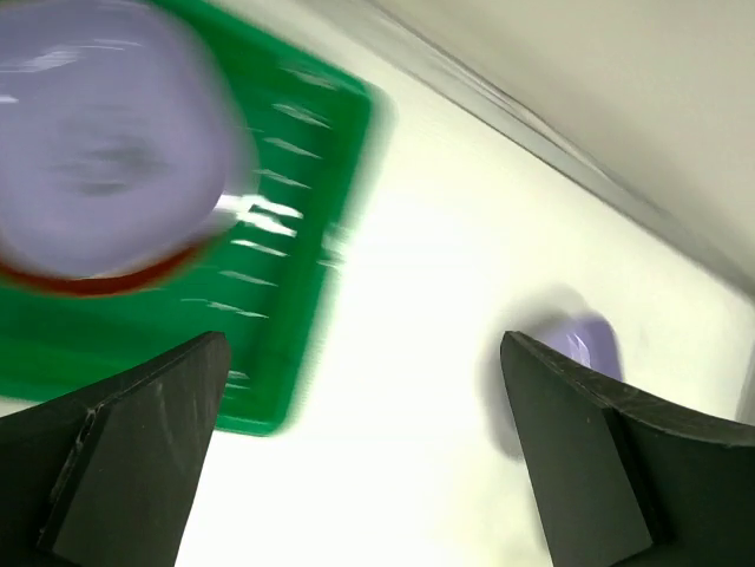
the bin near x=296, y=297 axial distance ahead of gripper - 12.2cm
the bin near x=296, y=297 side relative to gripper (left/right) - left
